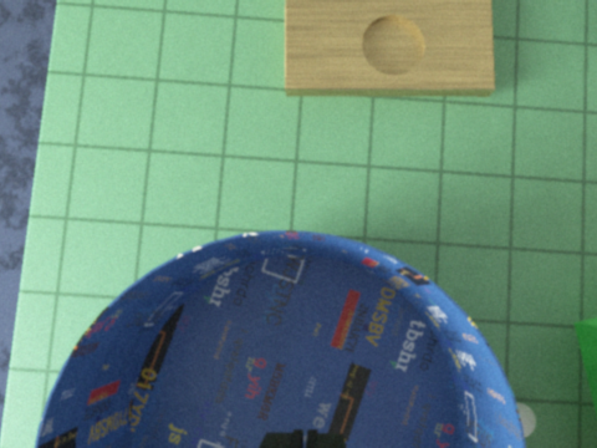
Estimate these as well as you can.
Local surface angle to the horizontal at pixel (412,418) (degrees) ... 0°
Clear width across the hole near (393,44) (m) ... 0.04 metres
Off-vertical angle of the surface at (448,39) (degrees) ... 90°
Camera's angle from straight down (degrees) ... 7°
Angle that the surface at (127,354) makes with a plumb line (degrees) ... 2°
